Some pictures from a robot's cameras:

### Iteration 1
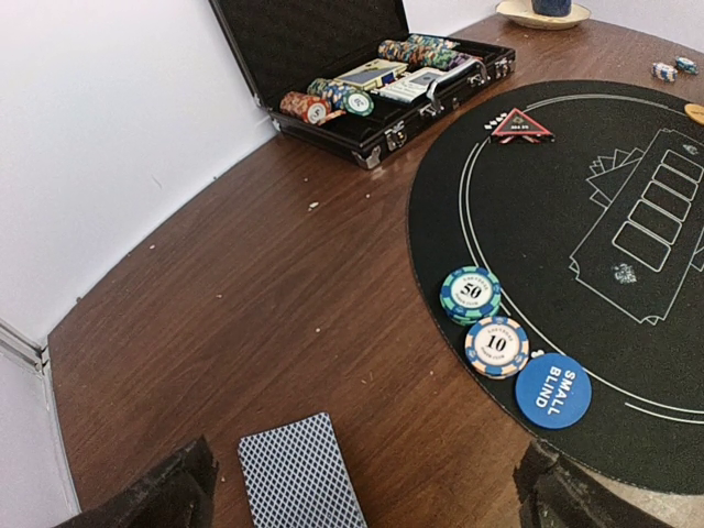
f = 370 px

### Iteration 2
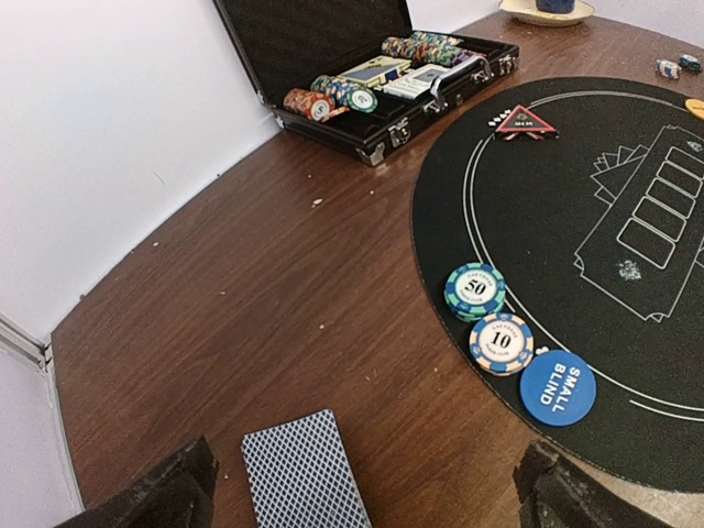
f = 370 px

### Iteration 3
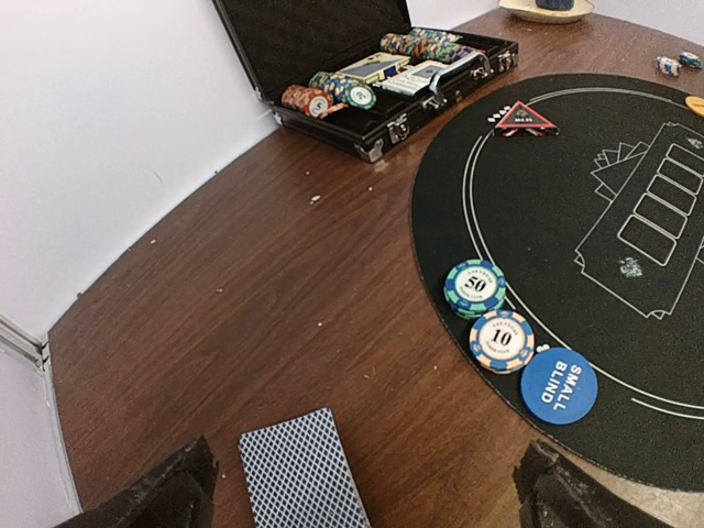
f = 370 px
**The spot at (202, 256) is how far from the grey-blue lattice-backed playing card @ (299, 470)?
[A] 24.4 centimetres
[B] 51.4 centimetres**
A

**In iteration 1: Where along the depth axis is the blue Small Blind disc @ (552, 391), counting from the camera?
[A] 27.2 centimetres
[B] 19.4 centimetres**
B

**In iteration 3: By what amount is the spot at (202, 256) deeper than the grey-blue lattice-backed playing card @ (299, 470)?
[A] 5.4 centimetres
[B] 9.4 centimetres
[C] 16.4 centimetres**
C

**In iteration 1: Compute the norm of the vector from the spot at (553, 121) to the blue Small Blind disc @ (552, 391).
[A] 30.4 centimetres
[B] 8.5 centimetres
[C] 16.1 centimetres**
A

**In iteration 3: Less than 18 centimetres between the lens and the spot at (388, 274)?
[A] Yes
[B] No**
B

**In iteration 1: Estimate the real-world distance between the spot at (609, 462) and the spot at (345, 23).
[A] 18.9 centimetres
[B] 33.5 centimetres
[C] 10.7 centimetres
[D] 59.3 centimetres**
D

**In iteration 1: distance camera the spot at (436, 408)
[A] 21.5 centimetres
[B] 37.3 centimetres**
A

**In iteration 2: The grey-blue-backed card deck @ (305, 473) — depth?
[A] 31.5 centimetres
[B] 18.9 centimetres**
B

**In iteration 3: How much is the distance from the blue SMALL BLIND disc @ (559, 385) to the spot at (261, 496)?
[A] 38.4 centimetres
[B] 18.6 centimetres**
B

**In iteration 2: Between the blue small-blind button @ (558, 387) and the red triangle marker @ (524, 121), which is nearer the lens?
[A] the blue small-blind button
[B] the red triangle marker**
A

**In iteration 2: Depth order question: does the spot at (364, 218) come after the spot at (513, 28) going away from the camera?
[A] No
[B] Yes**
A

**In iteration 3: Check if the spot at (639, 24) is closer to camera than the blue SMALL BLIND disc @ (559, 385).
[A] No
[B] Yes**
A

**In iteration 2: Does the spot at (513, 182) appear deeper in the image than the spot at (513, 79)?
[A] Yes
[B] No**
B

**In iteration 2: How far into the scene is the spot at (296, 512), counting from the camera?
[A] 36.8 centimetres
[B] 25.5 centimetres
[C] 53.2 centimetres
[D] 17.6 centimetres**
D

